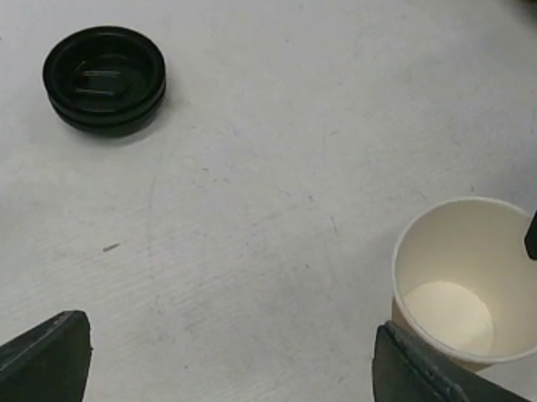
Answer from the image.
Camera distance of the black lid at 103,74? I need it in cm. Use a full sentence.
The black lid at 103,74 has a depth from the camera of 47.6 cm.
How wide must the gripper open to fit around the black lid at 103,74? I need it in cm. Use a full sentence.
Edge to edge, the black lid at 103,74 spans 8.7 cm.
